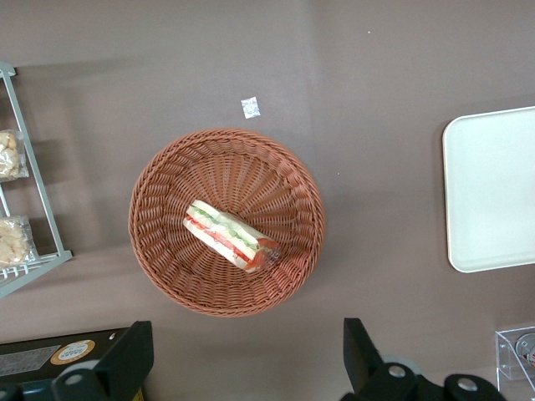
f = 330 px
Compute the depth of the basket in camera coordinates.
53.4 centimetres
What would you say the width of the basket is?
29.5 centimetres
